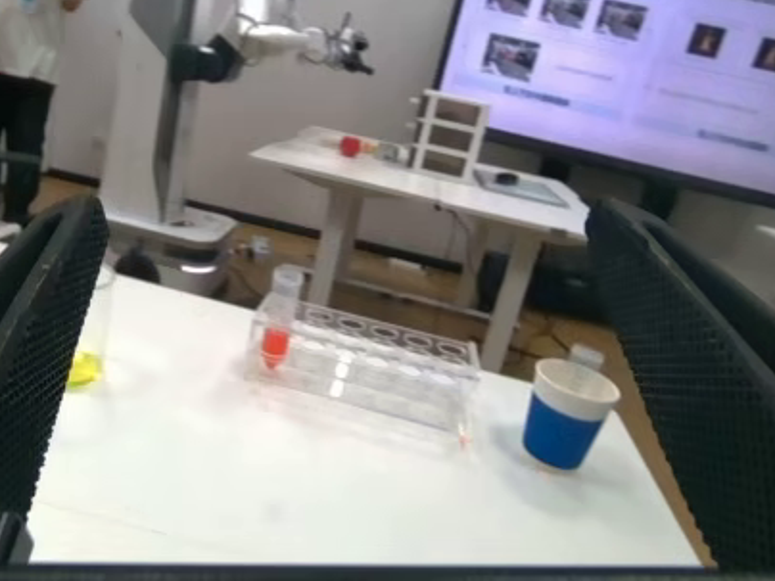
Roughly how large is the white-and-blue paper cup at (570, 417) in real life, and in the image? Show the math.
Actual size ≈ 10.3 cm
Opposite edges: (562, 469), (580, 365)
Apparent size = √((580 − 562)² + (469 − 365)²) = 106 px
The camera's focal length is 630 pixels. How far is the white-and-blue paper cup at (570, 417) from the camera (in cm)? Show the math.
Distance = focal length × actual size / apparent size = 630 × 10.3 / 106 = 61.2 cm
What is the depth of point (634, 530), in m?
0.541
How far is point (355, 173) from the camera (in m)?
1.954
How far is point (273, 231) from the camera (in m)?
3.742
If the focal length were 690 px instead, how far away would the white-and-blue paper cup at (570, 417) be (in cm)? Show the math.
Distance = focal length × actual size / apparent size = 690 × 10.3 / 106 = 67.0 cm
